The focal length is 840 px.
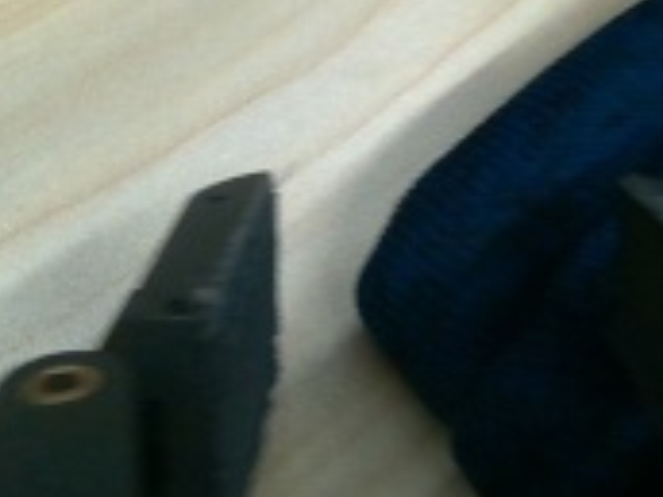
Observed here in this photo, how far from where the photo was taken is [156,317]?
0.07 meters

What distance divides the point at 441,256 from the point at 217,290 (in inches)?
1.50

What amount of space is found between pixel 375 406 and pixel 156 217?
45 mm

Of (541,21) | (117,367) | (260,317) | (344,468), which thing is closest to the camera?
(117,367)

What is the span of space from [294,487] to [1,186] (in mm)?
63

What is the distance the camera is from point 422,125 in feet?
0.47

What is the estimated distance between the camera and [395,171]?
5.55 inches

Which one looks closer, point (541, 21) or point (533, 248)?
point (533, 248)

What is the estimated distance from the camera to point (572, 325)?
99mm

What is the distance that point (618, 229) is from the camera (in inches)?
3.77

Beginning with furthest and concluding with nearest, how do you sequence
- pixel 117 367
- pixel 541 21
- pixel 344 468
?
1. pixel 541 21
2. pixel 344 468
3. pixel 117 367

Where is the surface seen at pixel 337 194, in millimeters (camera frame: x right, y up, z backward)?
(1, 9, -138)

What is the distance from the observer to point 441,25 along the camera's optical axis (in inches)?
6.02

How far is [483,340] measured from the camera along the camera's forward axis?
0.338 feet

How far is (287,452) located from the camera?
123 millimetres

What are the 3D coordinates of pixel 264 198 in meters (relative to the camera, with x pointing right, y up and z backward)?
(-0.008, 0.006, -0.097)

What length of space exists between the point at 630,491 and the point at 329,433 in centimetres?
4.6

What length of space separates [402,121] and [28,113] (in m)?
0.06

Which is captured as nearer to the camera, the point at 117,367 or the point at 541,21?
the point at 117,367

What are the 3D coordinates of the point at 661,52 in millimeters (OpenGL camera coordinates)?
(49, 29, -119)

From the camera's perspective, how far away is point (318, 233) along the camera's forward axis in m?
0.14
